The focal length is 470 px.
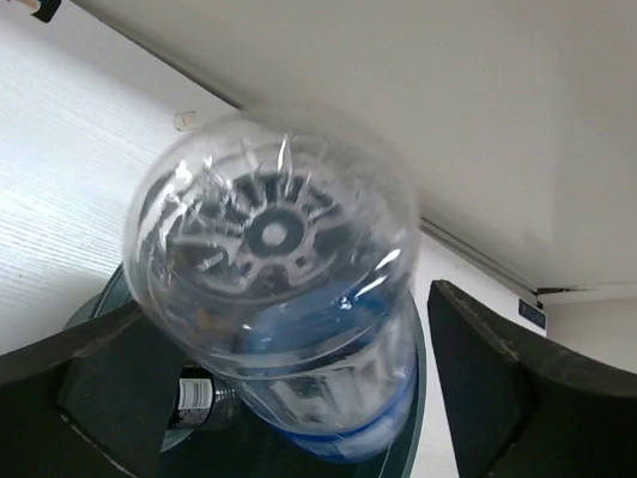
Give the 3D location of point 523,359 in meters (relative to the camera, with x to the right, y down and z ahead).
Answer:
(0.036, 0.021, 0.082)

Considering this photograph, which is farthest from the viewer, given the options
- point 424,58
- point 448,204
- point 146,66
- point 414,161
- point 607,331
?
point 607,331

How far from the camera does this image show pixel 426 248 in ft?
2.493

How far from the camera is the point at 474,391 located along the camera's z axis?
103 mm

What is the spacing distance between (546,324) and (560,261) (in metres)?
0.230

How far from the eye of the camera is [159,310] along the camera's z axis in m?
0.123

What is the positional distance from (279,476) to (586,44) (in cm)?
42.8

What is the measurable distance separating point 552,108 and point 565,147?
7.5cm

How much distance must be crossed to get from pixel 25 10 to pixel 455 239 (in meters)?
0.671

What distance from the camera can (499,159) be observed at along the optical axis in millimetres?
580

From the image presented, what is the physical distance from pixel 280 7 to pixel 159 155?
0.640 feet

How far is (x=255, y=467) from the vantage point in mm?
348

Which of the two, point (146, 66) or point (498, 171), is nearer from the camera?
point (146, 66)

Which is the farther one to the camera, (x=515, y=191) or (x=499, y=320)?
(x=515, y=191)

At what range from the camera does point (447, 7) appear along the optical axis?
15.38 inches

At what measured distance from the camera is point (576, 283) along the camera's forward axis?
901 millimetres

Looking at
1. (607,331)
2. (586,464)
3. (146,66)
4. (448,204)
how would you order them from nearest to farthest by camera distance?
(586,464) < (146,66) < (448,204) < (607,331)

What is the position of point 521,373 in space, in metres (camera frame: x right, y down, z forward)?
(0.034, 0.023, 0.078)

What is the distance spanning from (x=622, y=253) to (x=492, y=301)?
0.222m

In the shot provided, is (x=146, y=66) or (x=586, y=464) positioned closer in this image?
(x=586, y=464)

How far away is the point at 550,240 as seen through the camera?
2.482ft

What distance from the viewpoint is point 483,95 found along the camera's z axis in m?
0.480

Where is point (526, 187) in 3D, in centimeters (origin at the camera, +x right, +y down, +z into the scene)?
(27.9, -6.9, 62.4)
